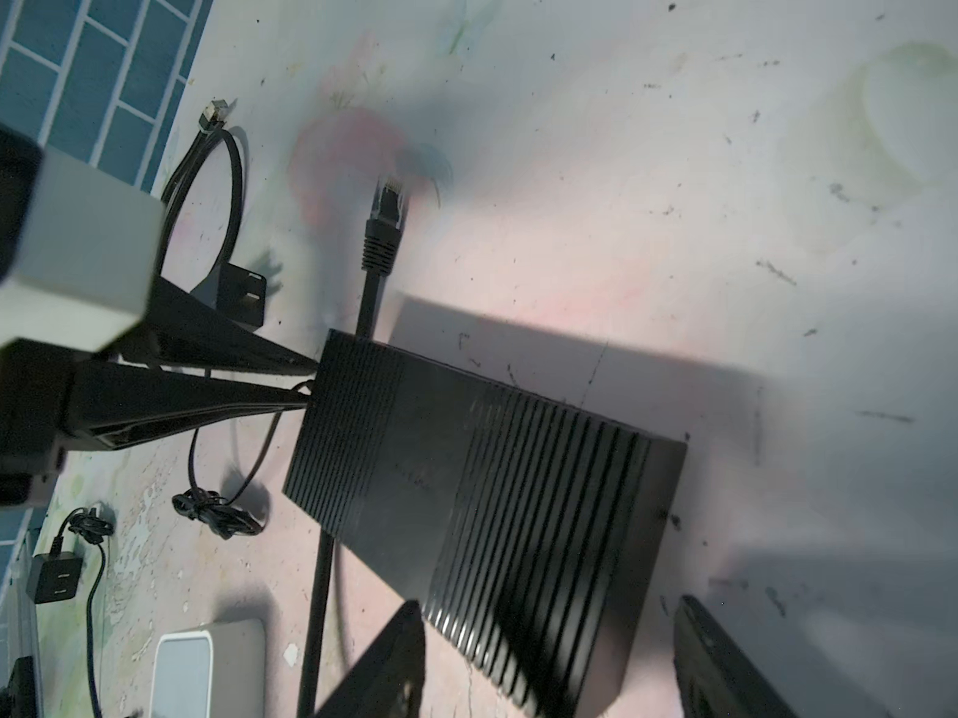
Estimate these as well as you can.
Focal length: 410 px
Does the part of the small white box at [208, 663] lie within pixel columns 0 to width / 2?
Yes.

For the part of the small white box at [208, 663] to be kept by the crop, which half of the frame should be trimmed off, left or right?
Right.

